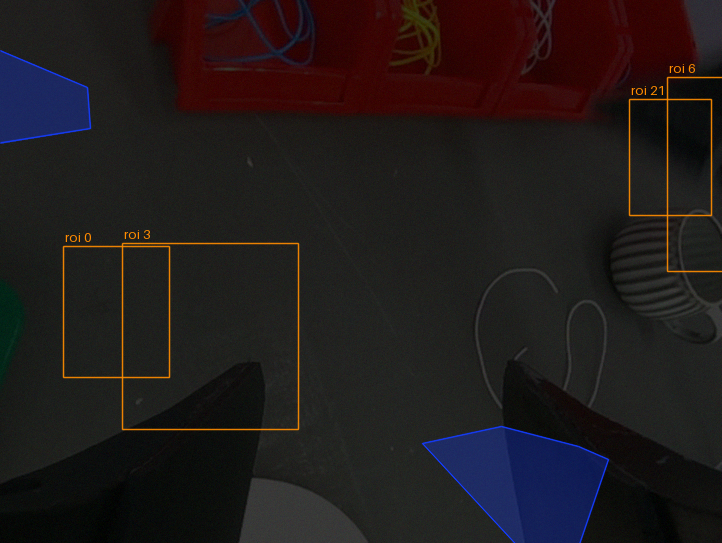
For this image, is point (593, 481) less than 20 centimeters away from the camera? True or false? true
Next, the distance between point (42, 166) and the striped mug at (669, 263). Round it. 46 centimeters
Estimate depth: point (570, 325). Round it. 51 centimeters
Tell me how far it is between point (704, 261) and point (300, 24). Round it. 41 centimeters
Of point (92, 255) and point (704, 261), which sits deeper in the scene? point (704, 261)
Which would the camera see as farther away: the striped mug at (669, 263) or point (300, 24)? the striped mug at (669, 263)
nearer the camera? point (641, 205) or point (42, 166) point (42, 166)
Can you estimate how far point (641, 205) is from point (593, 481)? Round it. 58 centimeters
